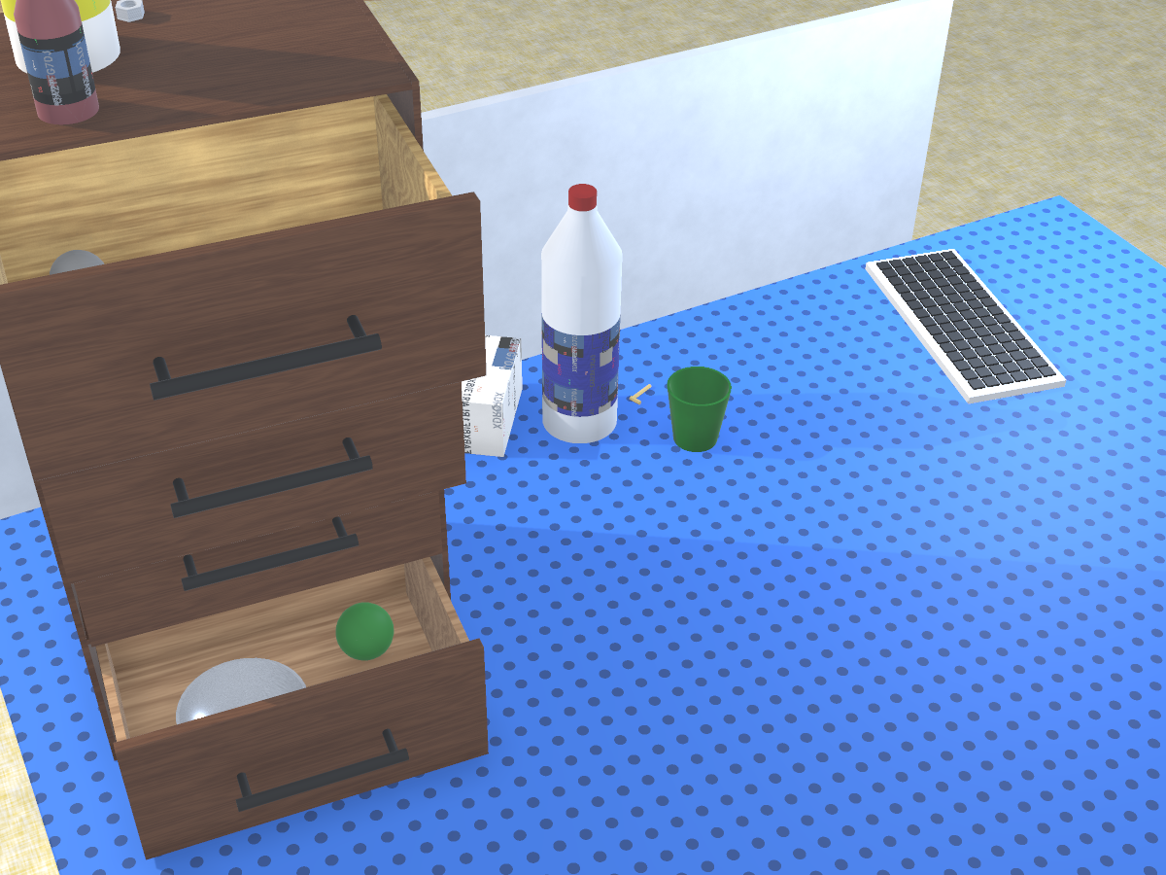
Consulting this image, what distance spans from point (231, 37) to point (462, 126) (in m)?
0.876

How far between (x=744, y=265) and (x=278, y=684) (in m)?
1.229

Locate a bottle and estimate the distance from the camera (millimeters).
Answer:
(580,323), 1687 millimeters

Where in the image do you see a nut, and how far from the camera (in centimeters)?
[129,10], 119.7 centimeters

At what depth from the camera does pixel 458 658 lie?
1.343 meters

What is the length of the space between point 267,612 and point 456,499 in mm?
272

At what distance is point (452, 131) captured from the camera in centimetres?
204.4

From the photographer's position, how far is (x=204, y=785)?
1.317 metres

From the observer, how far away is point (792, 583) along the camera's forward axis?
5.335 ft

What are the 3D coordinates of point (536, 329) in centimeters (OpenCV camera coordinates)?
(-6.9, -16.2, 232.0)

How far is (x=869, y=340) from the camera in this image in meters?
1.959

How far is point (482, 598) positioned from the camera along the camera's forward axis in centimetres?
160.5

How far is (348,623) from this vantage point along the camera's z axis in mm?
1494

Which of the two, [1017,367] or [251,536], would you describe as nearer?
[251,536]

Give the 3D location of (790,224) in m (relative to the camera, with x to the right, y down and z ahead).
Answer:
(0.328, -0.337, 2.448)

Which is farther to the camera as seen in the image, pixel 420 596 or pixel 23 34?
pixel 420 596

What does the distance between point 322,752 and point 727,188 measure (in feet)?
4.151

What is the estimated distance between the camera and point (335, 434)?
1.177 m

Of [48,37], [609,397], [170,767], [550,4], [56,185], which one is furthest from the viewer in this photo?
[550,4]
